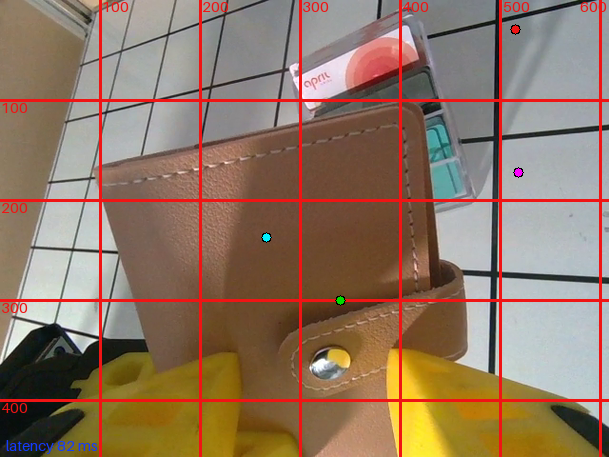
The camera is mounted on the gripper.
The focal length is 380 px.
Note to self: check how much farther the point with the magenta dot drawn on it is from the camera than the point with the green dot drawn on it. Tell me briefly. About 17.8cm.
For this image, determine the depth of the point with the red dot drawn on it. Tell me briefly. Around 28.5cm.
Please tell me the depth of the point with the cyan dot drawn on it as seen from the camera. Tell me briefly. Its depth is about 7.8cm.
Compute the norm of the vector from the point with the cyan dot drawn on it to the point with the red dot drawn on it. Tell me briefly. It comes to 31.0cm.
